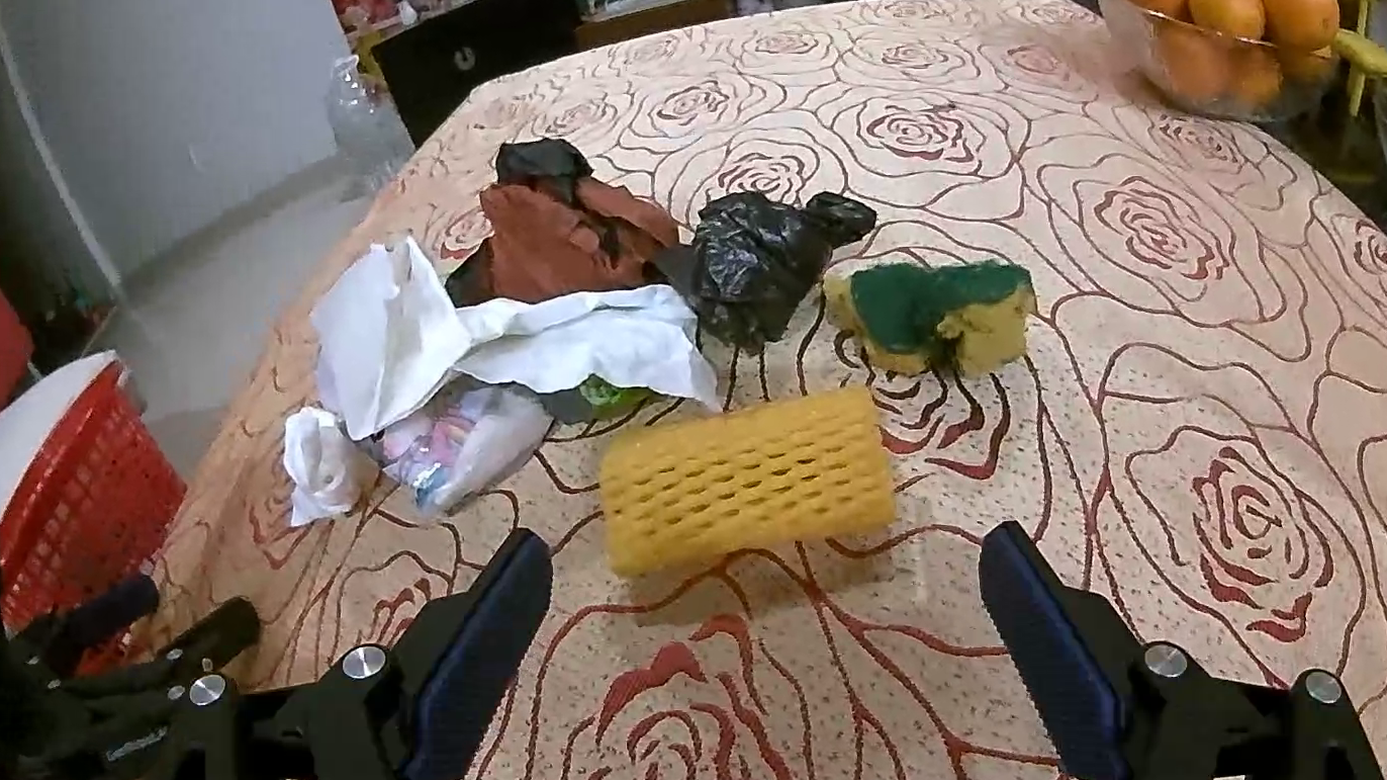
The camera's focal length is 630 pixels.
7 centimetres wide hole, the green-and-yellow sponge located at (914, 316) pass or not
Yes.

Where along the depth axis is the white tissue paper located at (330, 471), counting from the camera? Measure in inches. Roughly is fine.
I'd estimate 7 inches.

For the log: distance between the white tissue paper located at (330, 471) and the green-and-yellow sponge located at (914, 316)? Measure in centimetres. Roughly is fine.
I'd say 20 centimetres.

